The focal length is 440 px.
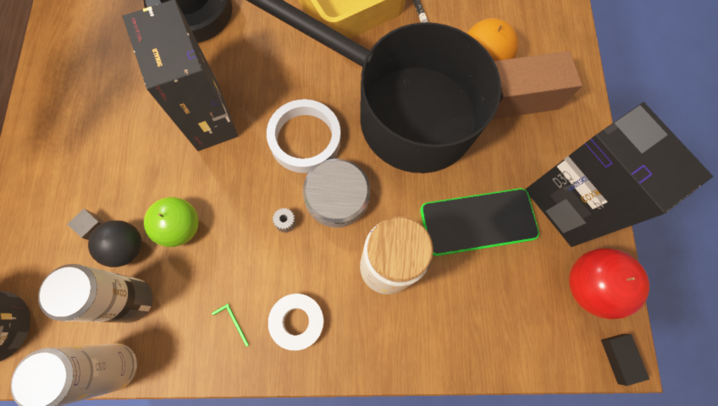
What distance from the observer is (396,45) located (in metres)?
0.57

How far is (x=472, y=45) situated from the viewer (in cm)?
55.0

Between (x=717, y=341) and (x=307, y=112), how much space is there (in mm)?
1421

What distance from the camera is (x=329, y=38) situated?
0.53m

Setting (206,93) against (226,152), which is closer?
(206,93)

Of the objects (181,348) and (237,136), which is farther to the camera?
(237,136)

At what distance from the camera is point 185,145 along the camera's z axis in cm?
59.2

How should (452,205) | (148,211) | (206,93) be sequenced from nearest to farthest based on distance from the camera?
(206,93)
(148,211)
(452,205)

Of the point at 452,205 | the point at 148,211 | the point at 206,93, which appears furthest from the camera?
the point at 452,205

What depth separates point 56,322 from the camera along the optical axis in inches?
20.59

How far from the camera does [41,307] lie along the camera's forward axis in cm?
40.1

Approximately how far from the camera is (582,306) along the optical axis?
1.693ft

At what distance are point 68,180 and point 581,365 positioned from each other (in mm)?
693

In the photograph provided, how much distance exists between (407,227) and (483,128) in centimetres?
16.8

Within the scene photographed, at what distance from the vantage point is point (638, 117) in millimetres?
430

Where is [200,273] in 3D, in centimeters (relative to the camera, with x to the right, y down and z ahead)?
(-19.9, 8.9, 54.5)

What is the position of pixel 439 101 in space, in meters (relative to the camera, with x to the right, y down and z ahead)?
(0.114, -0.145, 0.619)

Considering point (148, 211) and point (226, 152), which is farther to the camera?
point (226, 152)

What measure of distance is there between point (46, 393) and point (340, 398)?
93.3 centimetres

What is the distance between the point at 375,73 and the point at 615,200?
0.33 metres

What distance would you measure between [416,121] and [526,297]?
0.27 metres

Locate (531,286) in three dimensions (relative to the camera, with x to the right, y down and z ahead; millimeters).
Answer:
(219, 106, 555)

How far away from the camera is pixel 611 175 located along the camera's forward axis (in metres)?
0.43
